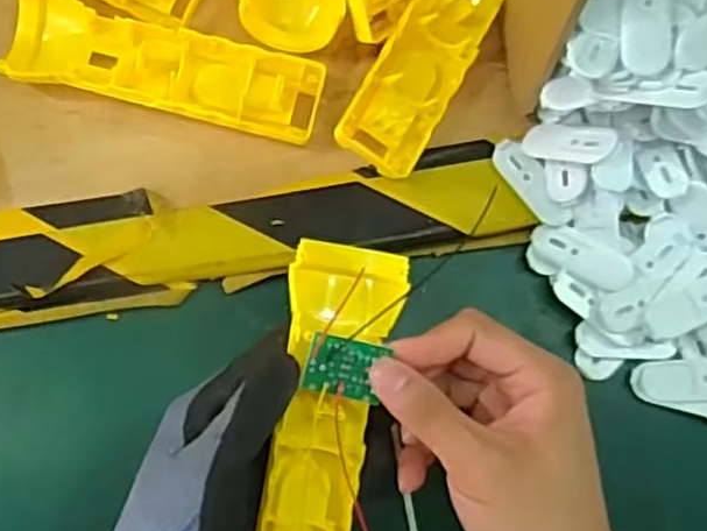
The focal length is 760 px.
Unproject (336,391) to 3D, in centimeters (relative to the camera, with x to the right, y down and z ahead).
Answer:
(-0.9, 5.4, 32.6)

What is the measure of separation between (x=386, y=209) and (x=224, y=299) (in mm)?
94

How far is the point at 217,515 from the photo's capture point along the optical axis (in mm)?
288

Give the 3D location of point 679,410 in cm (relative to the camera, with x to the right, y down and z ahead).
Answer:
(15.3, 7.0, 39.2)

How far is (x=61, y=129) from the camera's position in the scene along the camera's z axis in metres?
0.38

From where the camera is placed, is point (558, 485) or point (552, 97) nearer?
point (558, 485)

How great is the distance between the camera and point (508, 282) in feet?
1.33

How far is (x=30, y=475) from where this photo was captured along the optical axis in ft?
1.18

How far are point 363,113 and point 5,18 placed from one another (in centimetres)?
20.2

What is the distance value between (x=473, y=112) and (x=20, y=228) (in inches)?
9.35

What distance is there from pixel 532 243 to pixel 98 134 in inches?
8.98

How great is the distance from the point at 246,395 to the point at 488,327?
0.347 ft

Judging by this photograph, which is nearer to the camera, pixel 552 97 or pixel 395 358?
pixel 395 358

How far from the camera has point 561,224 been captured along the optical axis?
396 mm

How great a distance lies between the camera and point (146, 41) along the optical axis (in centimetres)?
38.1

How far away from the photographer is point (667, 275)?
1.291ft

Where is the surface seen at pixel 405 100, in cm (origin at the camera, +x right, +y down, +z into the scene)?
(2.4, -8.2, 39.6)

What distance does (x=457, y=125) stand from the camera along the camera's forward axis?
0.40 meters

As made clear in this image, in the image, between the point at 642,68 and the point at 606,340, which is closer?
the point at 642,68

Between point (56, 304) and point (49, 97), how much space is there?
0.361 feet

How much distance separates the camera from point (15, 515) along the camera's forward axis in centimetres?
35.4
